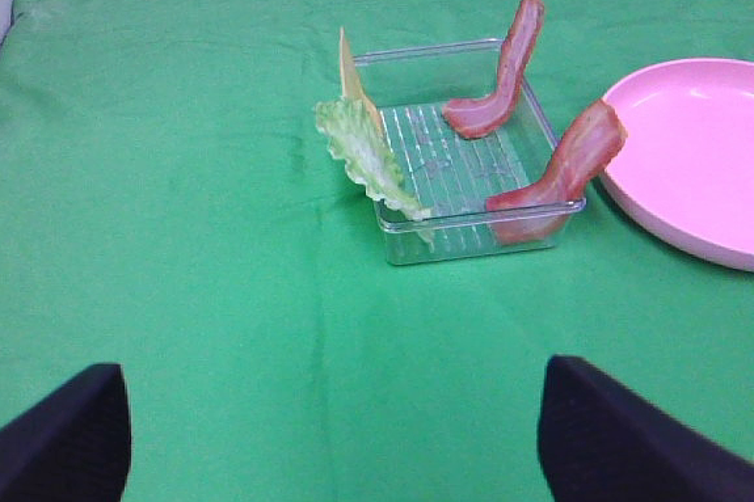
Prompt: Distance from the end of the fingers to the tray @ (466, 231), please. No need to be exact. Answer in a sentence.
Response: Distance from the claw tips to the tray @ (466, 231) is estimated at 32 cm.

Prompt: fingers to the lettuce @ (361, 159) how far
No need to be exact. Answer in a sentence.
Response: From the fingertips, the distance to the lettuce @ (361, 159) comes to 31 cm.

